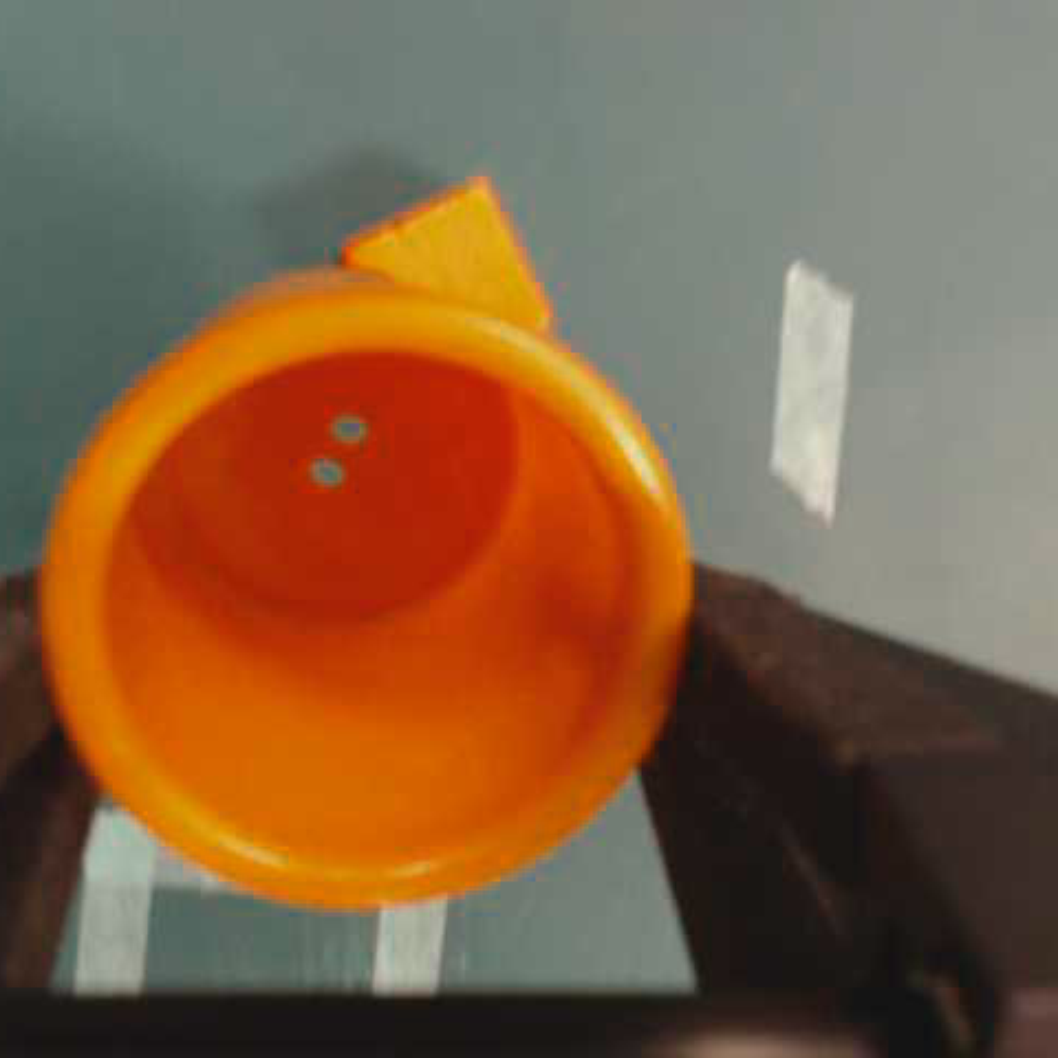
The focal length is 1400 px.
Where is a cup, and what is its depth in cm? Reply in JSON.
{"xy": [364, 607], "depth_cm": 16.9}
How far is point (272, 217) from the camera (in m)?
0.226
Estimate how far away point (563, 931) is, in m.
0.254
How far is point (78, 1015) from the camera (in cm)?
7.5
